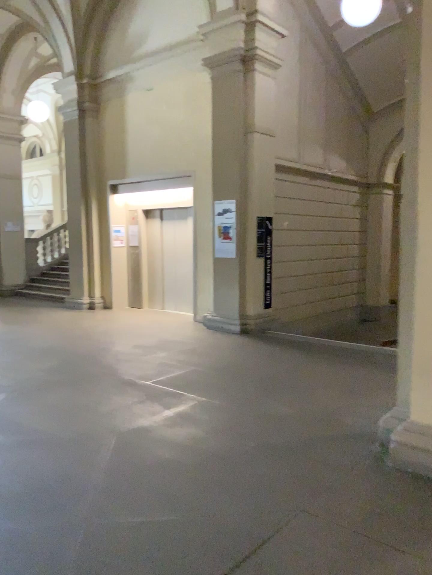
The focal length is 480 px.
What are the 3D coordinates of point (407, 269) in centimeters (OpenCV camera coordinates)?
(124, -11, 311)

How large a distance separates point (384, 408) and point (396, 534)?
1.83m

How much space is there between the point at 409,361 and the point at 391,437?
510 millimetres

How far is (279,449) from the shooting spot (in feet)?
10.8

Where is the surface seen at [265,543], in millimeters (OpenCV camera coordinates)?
(233, 1238, 2297)

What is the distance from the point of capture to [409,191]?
311cm

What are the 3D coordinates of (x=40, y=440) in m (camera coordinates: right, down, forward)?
(-1.28, 1.12, 3.48)

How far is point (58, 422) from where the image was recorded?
3.82m

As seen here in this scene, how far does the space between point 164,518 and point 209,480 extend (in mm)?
446

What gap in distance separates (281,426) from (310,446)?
1.31ft

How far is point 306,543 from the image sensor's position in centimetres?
229

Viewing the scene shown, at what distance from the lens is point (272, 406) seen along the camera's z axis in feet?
13.6

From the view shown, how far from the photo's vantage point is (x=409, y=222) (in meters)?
3.09

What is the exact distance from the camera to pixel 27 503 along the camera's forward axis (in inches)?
104

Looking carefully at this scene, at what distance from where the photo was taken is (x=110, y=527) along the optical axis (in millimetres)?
2420

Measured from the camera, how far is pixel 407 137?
3172 millimetres

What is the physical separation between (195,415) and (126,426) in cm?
58
